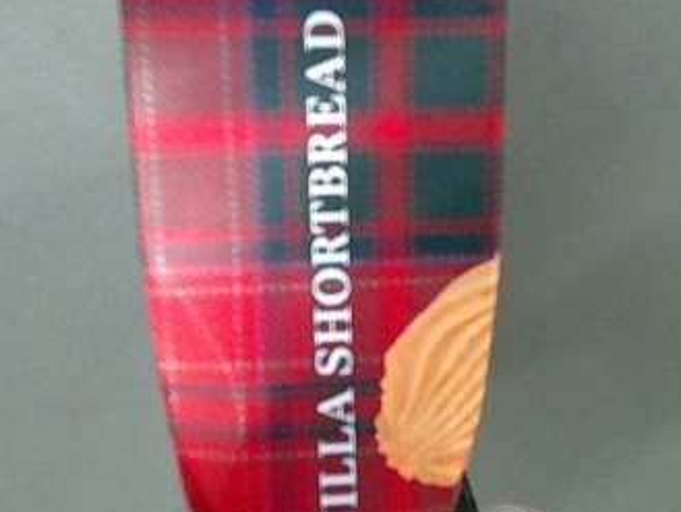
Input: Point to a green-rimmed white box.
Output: I don't see the green-rimmed white box anywhere in the frame.
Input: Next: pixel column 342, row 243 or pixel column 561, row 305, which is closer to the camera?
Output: Pixel column 342, row 243
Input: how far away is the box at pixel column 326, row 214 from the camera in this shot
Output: Approx. 3.4 inches
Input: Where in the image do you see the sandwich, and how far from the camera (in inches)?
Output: This image doesn't seem to have a sandwich in it.
